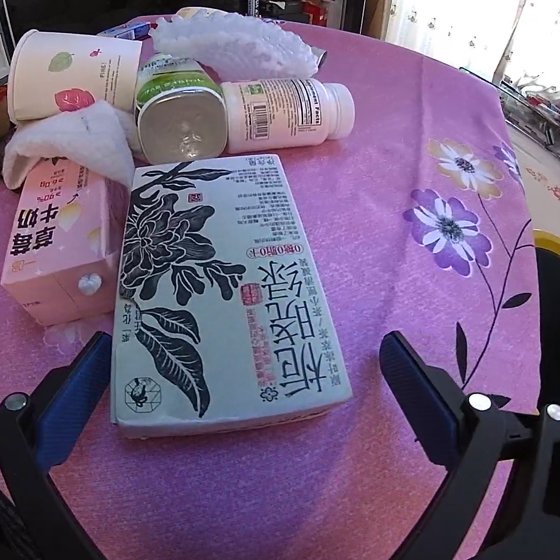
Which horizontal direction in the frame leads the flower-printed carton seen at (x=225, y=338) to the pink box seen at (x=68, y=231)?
left
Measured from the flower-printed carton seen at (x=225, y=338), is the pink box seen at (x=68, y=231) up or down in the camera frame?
up
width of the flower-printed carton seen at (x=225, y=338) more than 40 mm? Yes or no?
yes
